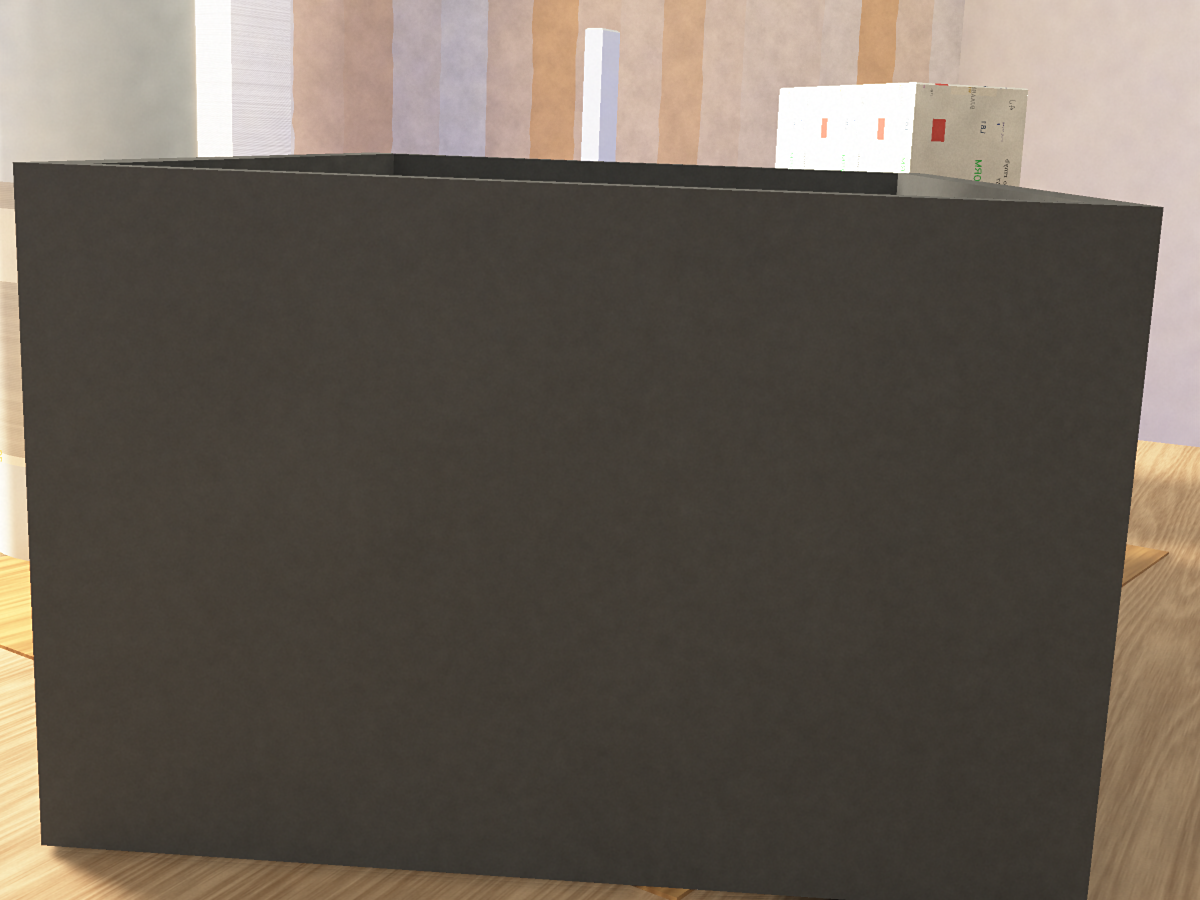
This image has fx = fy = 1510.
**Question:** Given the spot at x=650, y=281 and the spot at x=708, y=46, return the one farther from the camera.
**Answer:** The spot at x=708, y=46 is further.

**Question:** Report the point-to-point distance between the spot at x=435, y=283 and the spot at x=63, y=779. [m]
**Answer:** 0.158 meters

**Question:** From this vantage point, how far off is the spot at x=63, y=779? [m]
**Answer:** About 0.377 meters from the camera.

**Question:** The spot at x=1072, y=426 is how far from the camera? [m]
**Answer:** It's roughly 0.342 meters from the lens.

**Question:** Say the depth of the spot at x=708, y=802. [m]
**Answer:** That's 0.366 meters.

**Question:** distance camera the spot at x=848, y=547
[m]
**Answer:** Roughly 0.351 meters.

